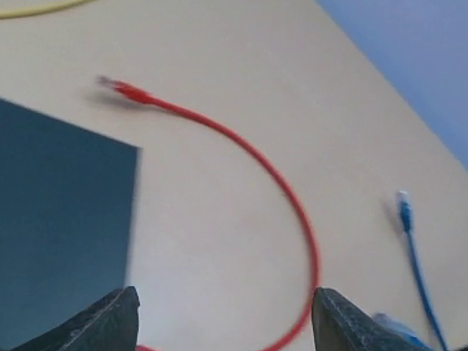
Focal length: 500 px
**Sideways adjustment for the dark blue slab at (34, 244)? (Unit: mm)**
left: 108

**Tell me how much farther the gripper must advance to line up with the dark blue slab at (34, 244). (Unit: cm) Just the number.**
8.8

